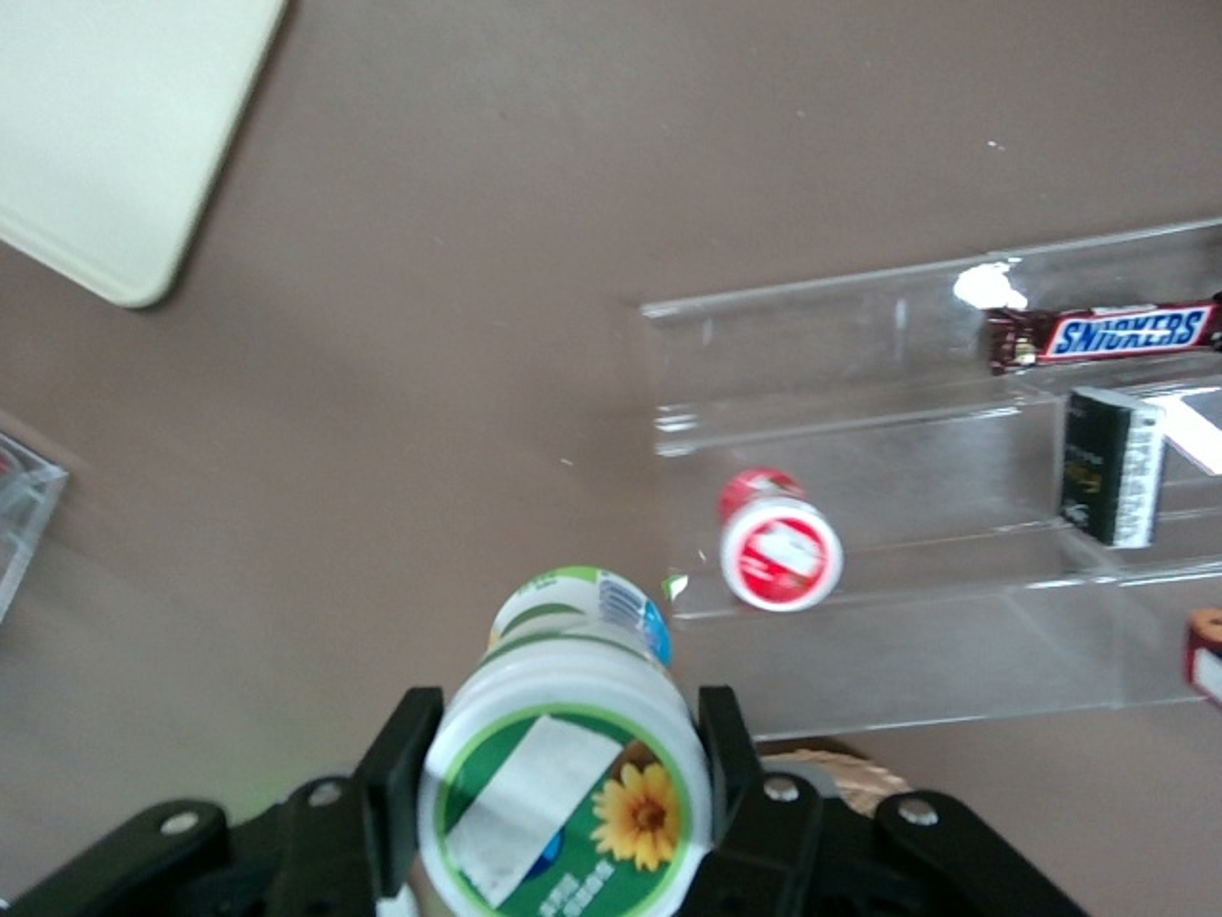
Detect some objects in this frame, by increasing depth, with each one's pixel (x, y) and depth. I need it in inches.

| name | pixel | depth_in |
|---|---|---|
| red white small bottle | [778, 553] | 14.0 |
| black small box | [1114, 440] | 14.4 |
| clear plastic tray | [965, 593] | 15.0 |
| snickers bar | [1026, 339] | 17.7 |
| white plastic tray | [119, 117] | 19.4 |
| clear plastic tray | [31, 486] | 21.6 |

